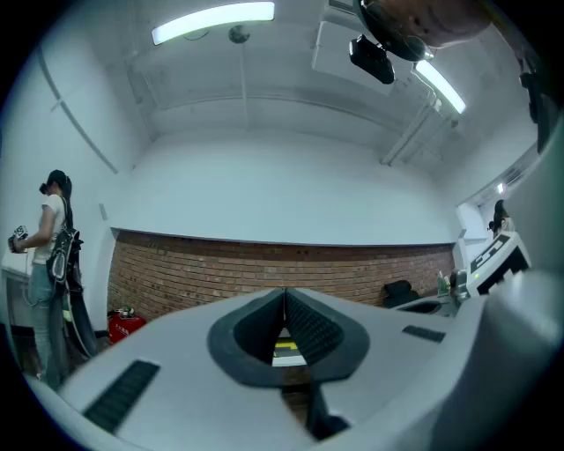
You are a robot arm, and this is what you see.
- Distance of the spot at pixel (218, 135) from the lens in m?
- 1.56 metres.
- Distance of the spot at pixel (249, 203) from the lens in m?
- 1.19 metres.
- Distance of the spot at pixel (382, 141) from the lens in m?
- 1.66 metres.
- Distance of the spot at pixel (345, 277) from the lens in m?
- 1.17 metres.
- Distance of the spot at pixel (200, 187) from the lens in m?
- 1.21 metres.
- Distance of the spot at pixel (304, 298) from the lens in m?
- 0.09 metres.
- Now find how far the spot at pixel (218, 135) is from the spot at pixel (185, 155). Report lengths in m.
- 0.54 metres.
